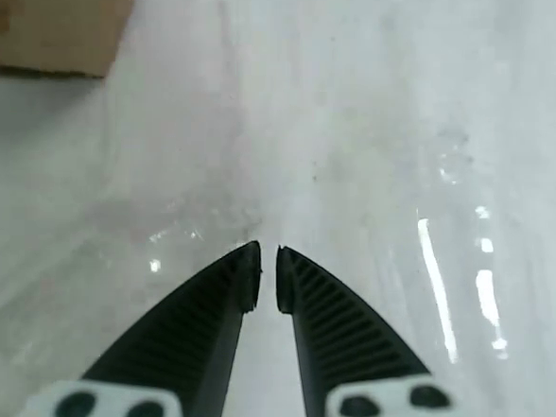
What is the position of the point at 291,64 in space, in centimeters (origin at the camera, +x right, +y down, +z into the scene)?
(0.4, -4.4, 13.2)

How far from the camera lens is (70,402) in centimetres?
7.3

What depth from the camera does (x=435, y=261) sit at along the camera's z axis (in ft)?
0.47

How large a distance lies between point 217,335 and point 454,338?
9.2 centimetres

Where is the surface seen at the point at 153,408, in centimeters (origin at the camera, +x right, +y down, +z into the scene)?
(-2.1, 3.4, 7.2)

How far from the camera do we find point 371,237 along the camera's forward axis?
14.3cm

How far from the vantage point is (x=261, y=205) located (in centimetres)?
14.4

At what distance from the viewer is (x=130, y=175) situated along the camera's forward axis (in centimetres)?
14.5

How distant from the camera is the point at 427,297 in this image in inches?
5.77

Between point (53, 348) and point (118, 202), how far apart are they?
0.07 m

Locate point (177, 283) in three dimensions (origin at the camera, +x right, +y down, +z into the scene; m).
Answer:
(-0.036, 0.027, 0.154)

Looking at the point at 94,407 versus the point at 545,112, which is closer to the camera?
the point at 94,407

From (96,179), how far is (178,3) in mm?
63

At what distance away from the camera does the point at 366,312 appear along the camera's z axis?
104mm

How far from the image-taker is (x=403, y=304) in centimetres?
14.8

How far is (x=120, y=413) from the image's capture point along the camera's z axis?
0.229 feet

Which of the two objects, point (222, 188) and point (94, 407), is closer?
point (94, 407)

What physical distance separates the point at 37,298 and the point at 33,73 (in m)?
0.08

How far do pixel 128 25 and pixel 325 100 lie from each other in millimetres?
66

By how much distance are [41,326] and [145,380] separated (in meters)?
0.10

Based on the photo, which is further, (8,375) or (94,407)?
(8,375)
